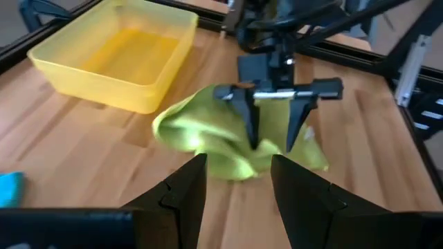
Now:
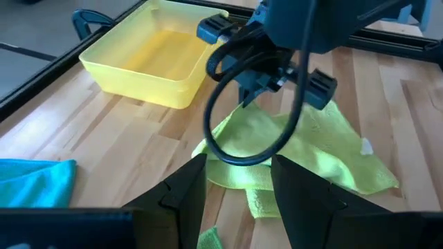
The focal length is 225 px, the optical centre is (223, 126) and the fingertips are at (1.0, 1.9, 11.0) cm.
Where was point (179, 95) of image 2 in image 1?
[145, 99]
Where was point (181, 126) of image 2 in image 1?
[148, 133]
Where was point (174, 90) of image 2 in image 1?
[140, 95]
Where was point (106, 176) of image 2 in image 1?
[61, 188]
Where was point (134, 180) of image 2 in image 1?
[95, 192]
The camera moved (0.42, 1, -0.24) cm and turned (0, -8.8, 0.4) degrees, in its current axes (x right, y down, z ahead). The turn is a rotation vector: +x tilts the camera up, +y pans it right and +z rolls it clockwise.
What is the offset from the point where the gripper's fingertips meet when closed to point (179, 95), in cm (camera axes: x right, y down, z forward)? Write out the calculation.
Same point in image 1: (145, 99)
Lens distortion: small
With the camera's turn undone = (145, 99) rotated by (0, 8.8, -0.4) degrees = (182, 100)
Shift in y = 100 - 95 = 5 px, too small to triangulate
Estimated depth ≈ 35.0 cm
Right of the camera = (x - centre x) * depth / focal length = (179 - 223) * 35.0 / 225 = -6.8 cm
Down from the camera = (y - centre y) * depth / focal length = (95 - 126) * 35.0 / 225 = -4.8 cm
Offset = (right, down, depth) - fingertips = (-6.8, -4.8, 35.0) - (1.0, 1.9, 11.0) = (-7.8, -6.7, 24.0) cm
Between the fingers? no
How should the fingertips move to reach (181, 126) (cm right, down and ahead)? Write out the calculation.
Same point in image 1: (148, 133)
Lens distortion: small
With the camera's turn undone = (148, 133) rotated by (0, 8.8, -0.4) degrees = (185, 133)
Shift in y = 133 - 126 = 7 px, too small to triangulate
Estimated depth ≈ 35.2 cm
Right of the camera = (x - centre x) * depth / focal length = (181 - 223) * 35.2 / 225 = -6.6 cm
Down from the camera = (y - centre y) * depth / focal length = (126 - 126) * 35.2 / 225 = 0.0 cm
Offset = (right, down, depth) - fingertips = (-6.6, 0.0, 35.2) - (1.0, 1.9, 11.0) = (-7.6, -1.9, 24.2) cm
Between the fingers? no
